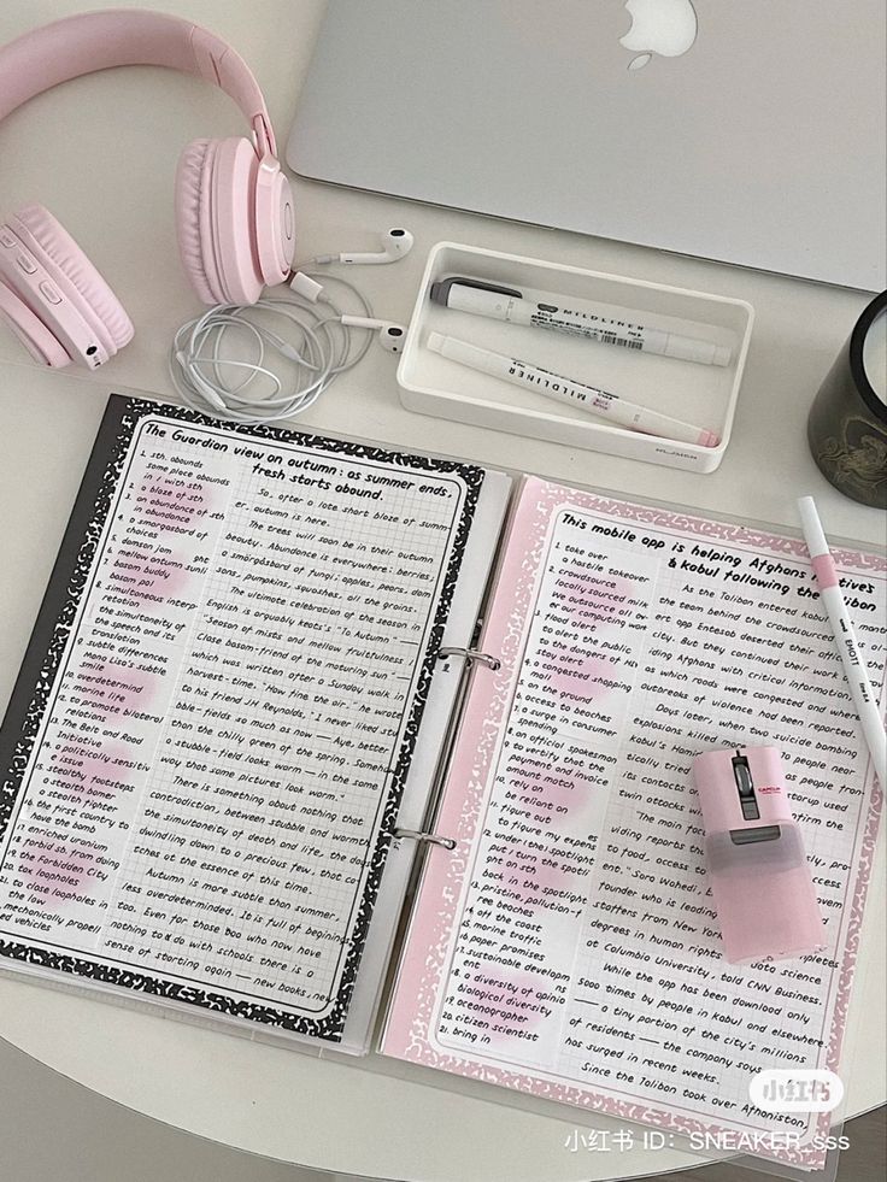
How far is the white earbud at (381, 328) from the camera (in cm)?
72.5
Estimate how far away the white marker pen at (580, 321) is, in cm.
72.3
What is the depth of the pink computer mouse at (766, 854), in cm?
60.6
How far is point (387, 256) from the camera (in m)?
0.737
